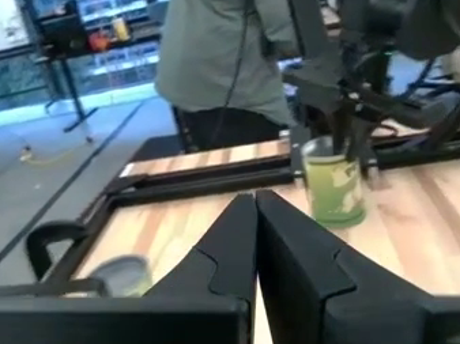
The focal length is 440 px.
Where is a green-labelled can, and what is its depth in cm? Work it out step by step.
Pixel: (335, 182)
Edges: (307, 186), (361, 177)
Span in pixels = √((361 - 307)² + (186 - 177)²) = 55 px
True span ≈ 6.5 cm
Depth = focal length · true span / span in pixels = 440 · 6.5 / 55 = 52.0 cm
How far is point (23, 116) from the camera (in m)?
4.896
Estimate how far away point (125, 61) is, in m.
4.638
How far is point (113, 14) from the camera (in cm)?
446.8
